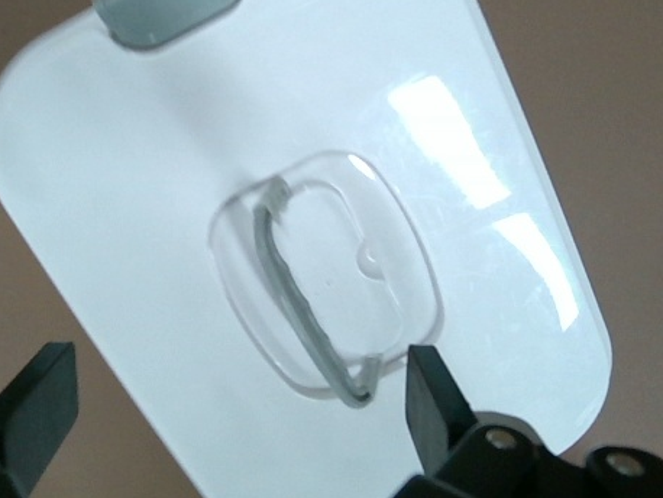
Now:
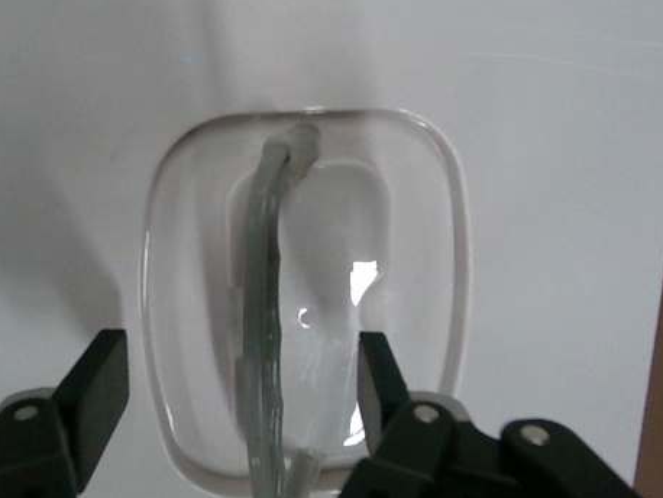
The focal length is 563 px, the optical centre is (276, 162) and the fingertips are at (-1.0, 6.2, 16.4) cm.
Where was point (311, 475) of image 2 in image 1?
[377, 368]
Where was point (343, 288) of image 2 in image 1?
[344, 258]
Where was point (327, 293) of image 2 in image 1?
[337, 264]
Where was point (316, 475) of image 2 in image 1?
[381, 367]
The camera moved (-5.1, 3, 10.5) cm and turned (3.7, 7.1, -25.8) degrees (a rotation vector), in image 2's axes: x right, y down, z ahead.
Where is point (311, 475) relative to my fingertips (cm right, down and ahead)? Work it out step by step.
Match in image 1: (377, 368)
Lens distortion: small
With the camera's turn undone = (377, 368) rotated by (-3.7, -7.1, 25.8) degrees = (201, 417)
Shift in x = 201 - 311 = -110 px
Pixels from centre = 201 - 276 = -75 px
Depth = (focal length * move right - pixels from centre * move ahead) / shift = (563 * (-5.1) - (-75) * 10.5) / (-110) = (-2871.3 - (-787.5)) / (-110) = -2083.8 / (-110) = 18.9 cm
Right of the camera = (x - centre x) * depth / focal length = (311 - 276) * 18.9 / 563 = 1.2 cm
Down from the camera = (y - centre y) * depth / focal length = (475 - 162) * 18.9 / 563 = 10.5 cm
From the fingertips = (right, down, depth) - fingertips = (1.2, 10.5, 18.9) - (-1.0, 6.2, 16.4) = (2.2, 4.3, 2.5) cm
Between the fingers? no
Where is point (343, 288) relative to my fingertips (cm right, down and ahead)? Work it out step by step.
Match in image 1: (344, 258)
Lens distortion: small
With the camera's turn undone = (344, 258) rotated by (-3.7, -7.1, 25.8) degrees = (220, 299)
Shift in x = 220 - 343 = -123 px
Pixels from centre = 220 - 276 = -56 px
Depth = (focal length * move right - pixels from centre * move ahead) / shift = (563 * (-5.1) - (-56) * 10.5) / (-123) = (-2871.3 - (-588)) / (-123) = -2283.3 / (-123) = 18.6 cm
Right of the camera = (x - centre x) * depth / focal length = (343 - 276) * 18.6 / 563 = 2.2 cm
Down from the camera = (y - centre y) * depth / focal length = (288 - 162) * 18.6 / 563 = 4.2 cm
From the fingertips = (right, down, depth) - fingertips = (2.2, 4.2, 18.6) - (-1.0, 6.2, 16.4) = (3.2, -2.0, 2.2) cm
Between the fingers? no
